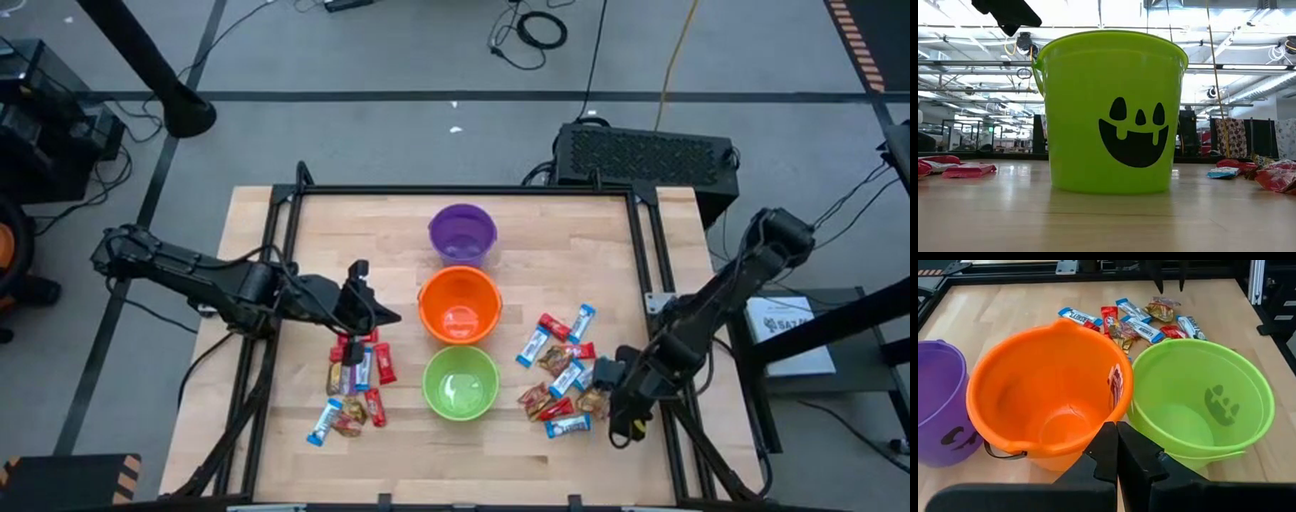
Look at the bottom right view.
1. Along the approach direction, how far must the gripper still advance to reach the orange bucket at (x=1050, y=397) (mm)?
238 millimeters or so.
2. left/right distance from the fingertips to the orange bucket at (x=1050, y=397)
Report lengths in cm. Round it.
7 centimeters left or so.
